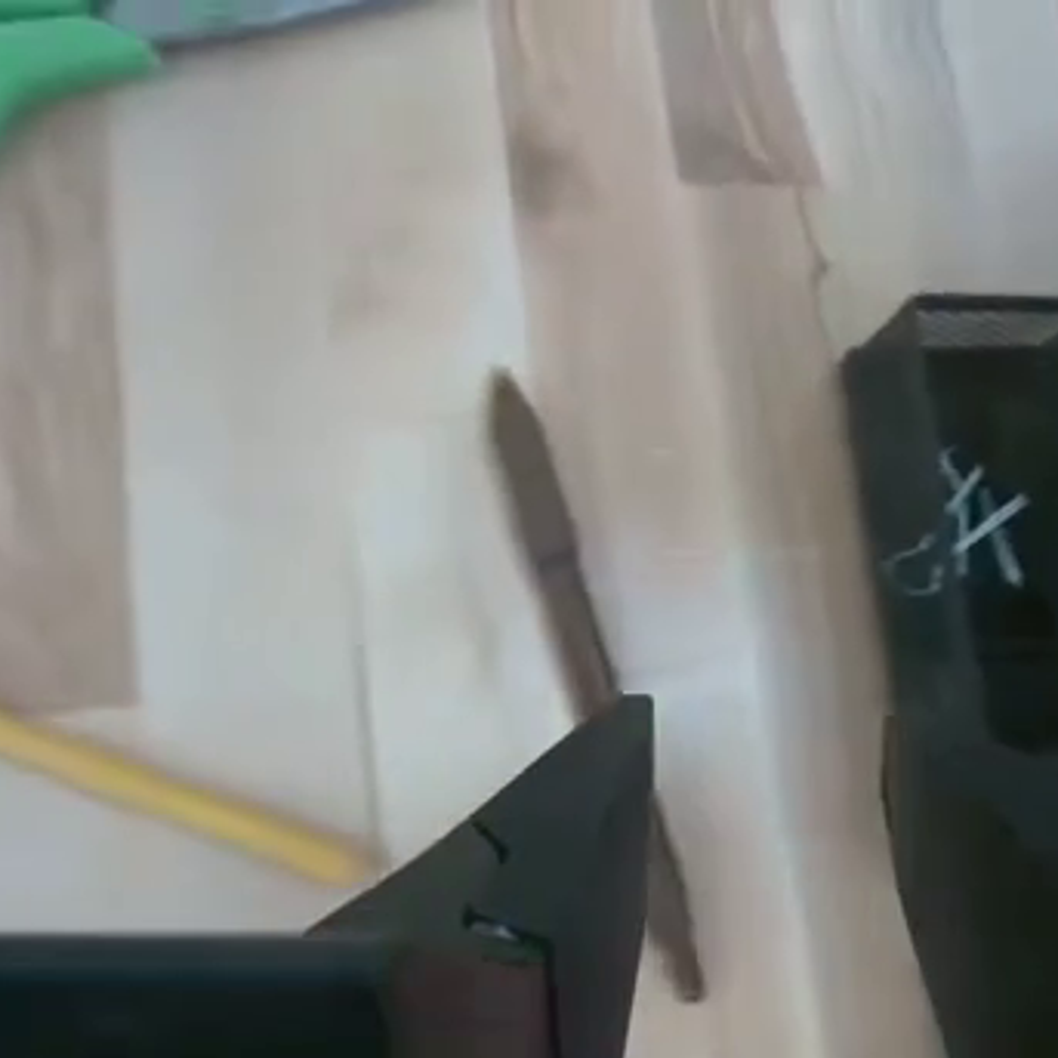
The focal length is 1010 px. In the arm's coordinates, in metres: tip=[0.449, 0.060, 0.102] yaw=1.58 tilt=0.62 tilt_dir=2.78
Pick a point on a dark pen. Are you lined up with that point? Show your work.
Dark pen: pixel (566, 572)
Going straight down, the gripper lands at: (588, 757)
Offset right in the image ≈ -0.007 m
Offset up in the image ≈ 0.041 m
Image right, in the arm's axes = (cos(yaw), sin(yaw)) = (cos(1.58), sin(1.58)) = (-0.009, 1.000)
Image up, in the arm's axes = (-sin(yaw), cos(yaw)) = (-1.000, -0.009)
Move = offset right × image right + offset up × image up = -0.007 × (-0.009, 1.000) + 0.041 × (-1.000, -0.009) = (-0.041, -0.007) m
Goal = tip + move = (0.449, 0.060) + (-0.041, -0.007) = (0.408, 0.053) m
Length of the move = √((-0.041)² + (-0.007)²) = 0.042 m
Lined up (within 0.02 m)? 0.042 ≥ 0.02, so no
